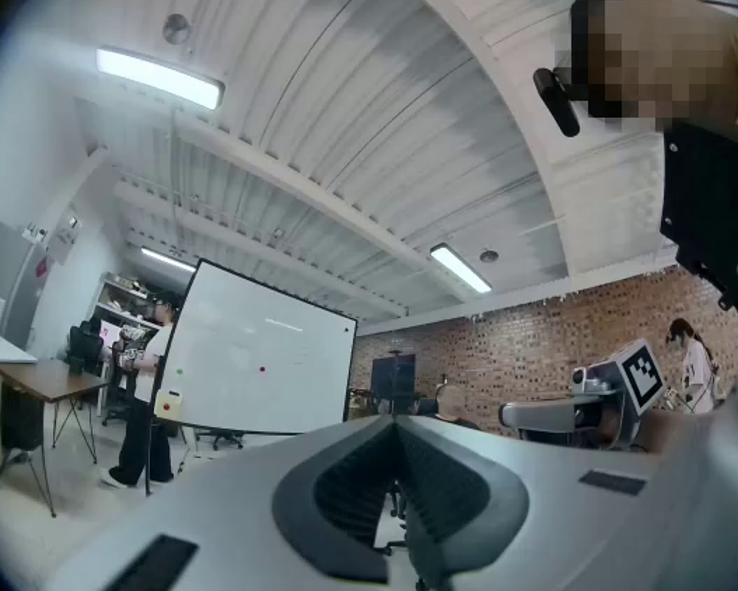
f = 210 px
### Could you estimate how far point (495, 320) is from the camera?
3.47 m

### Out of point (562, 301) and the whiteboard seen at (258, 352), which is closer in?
the whiteboard seen at (258, 352)

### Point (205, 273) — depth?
1.26 m

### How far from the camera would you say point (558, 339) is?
2.52 m

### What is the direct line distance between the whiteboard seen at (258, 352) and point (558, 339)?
3.89 m

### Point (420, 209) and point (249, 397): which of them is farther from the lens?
point (420, 209)

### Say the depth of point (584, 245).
2.18 m

